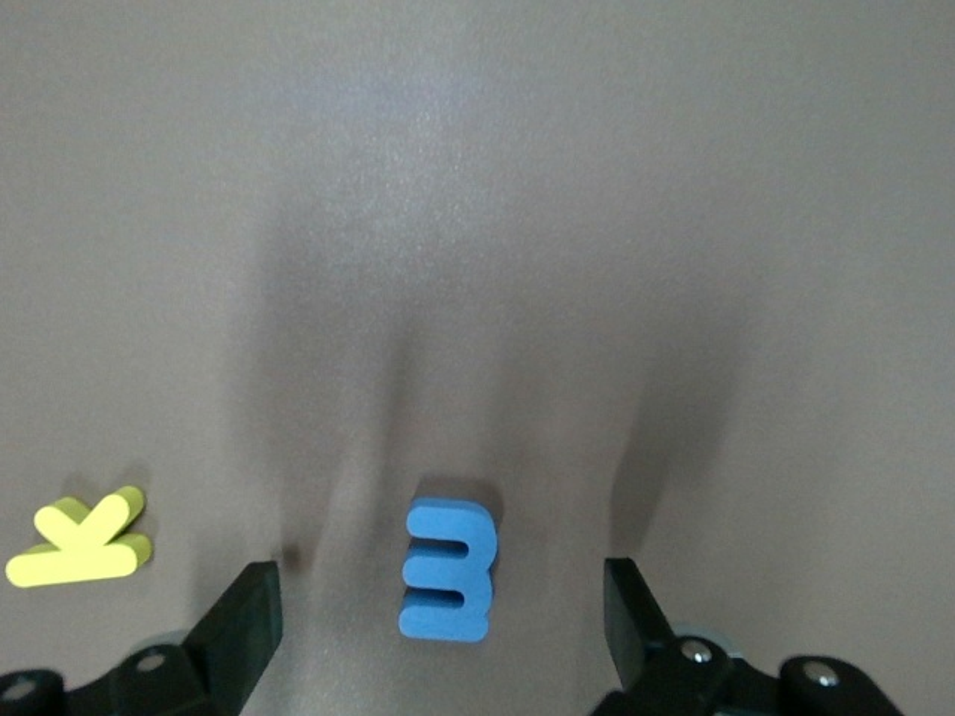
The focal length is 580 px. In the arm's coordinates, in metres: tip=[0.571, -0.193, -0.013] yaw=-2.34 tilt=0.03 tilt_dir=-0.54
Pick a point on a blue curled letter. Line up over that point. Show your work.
Blue curled letter: pixel (445, 607)
Going straight down, the gripper lands at: (442, 570)
Gap right in the picture ≈ 0.001 m
Gap up in the picture ≈ -0.005 m
Picture right, in the arm's axes = (cos(yaw), sin(yaw)) = (cos(-2.34), sin(-2.34)) = (-0.696, -0.718)
Picture up, in the arm's axes = (-sin(yaw), cos(yaw)) = (0.718, -0.696)
Move = gap right * picture right + gap up * picture up = 0.001 * (-0.696, -0.718) + (-0.005) * (0.718, -0.696) = (-0.004, 0.003) m
Target = tip + move = (0.571, -0.193) + (-0.004, 0.003) = (0.567, -0.190) m
Distance to move = sqrt((-0.004)^2 + 0.003^2) = 0.005 m
Lined up to begin with (within 0.02 m)? 0.005 < 0.02, so yes
